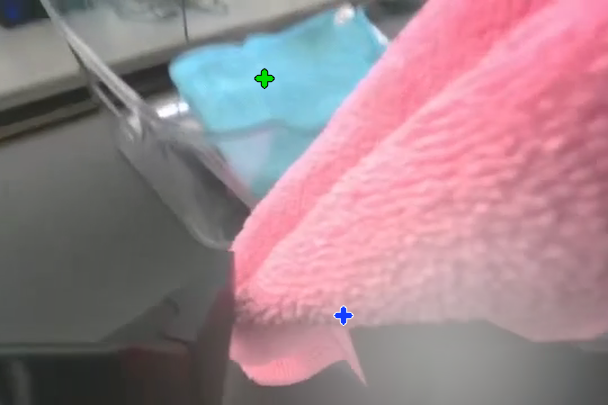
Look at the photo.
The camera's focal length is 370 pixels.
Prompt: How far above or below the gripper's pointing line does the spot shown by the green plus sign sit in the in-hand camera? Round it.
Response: Up 5 cm.

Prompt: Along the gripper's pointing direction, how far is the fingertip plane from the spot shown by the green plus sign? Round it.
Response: 18 cm.

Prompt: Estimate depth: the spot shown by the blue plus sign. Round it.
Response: 8 cm.

